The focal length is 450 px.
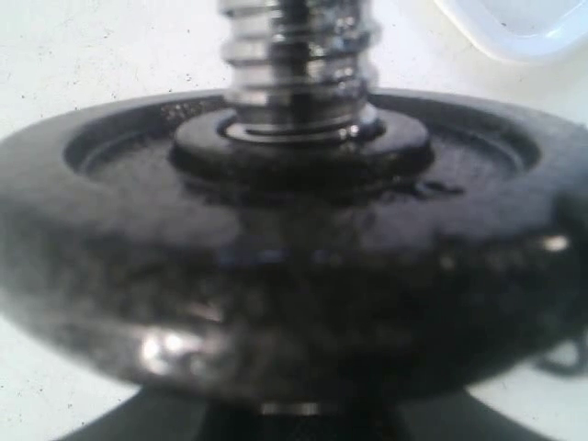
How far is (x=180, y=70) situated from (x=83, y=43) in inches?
2.40

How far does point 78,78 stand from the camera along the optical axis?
249mm

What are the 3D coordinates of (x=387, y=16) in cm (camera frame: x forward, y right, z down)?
(22.9, 4.8, -9.3)

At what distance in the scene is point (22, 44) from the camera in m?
0.26

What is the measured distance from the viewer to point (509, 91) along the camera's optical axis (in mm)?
217

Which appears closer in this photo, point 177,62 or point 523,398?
point 523,398

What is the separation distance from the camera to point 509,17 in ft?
0.70

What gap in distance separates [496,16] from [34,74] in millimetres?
244

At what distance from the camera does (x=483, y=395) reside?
0.20 m

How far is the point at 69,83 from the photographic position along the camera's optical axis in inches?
9.82

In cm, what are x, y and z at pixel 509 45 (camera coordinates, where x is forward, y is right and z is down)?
(21.1, 10.0, -7.2)

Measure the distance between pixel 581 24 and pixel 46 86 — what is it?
271 mm

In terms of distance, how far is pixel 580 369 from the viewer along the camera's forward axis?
0.617 feet

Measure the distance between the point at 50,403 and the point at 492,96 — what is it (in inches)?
10.26

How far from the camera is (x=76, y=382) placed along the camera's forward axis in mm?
225

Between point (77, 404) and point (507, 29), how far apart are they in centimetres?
27.2

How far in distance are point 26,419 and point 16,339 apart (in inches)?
1.54

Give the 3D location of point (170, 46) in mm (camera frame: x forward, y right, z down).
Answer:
(244, -65, -82)

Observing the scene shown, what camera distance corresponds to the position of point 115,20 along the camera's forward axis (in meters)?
0.25
